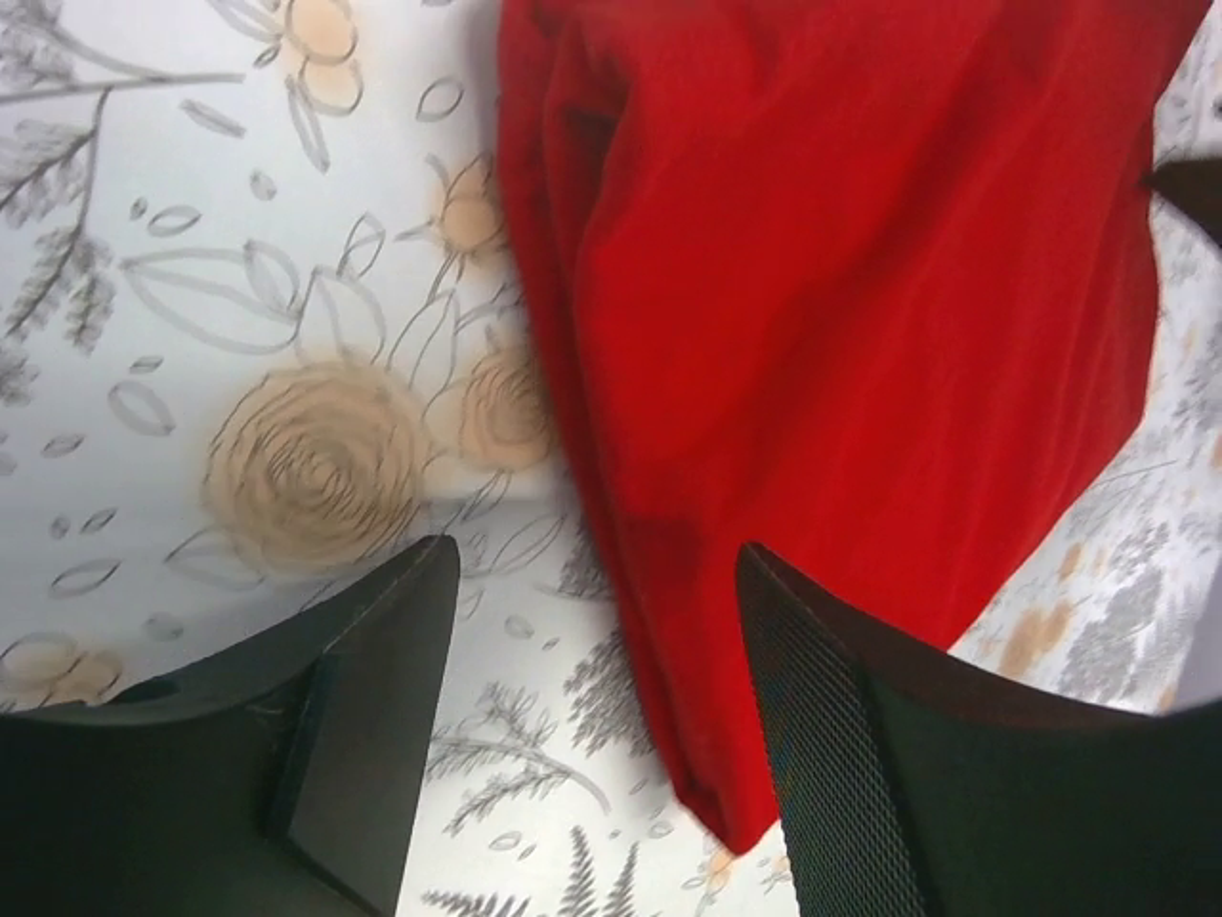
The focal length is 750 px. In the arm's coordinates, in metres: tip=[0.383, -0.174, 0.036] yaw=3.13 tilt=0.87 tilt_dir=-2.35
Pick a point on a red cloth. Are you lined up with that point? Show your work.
Red cloth: at (829, 239)
Spot straight below the gripper: (531, 526)
Offset right in the picture ≈ 0.072 m
Offset up in the picture ≈ 0.060 m
Picture right, in the arm's axes = (cos(yaw), sin(yaw)) = (cos(3.13), sin(3.13)) = (-1.000, 0.012)
Picture up, in the arm's axes = (-sin(yaw), cos(yaw)) = (-0.012, -1.000)
Move = offset right * picture right + offset up * picture up = 0.072 * (-1.000, 0.012) + 0.060 * (-0.012, -1.000) = (-0.073, -0.059) m
Target = tip + move = (0.383, -0.174) + (-0.073, -0.059) = (0.310, -0.233) m
Length of the move = sqrt((-0.073)^2 + (-0.059)^2) = 0.094 m
Lined up (within 0.02 m)? 0.094 >= 0.02, so no
